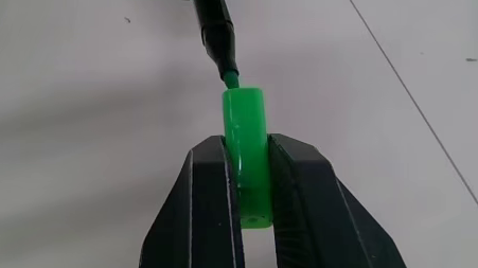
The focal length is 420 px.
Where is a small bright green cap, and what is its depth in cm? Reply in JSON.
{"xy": [248, 149], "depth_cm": 9.4}
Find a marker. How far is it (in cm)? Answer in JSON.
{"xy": [214, 33], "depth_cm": 12.6}
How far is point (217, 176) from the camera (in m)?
0.07
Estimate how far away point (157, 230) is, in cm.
6.9
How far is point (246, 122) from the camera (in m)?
0.10
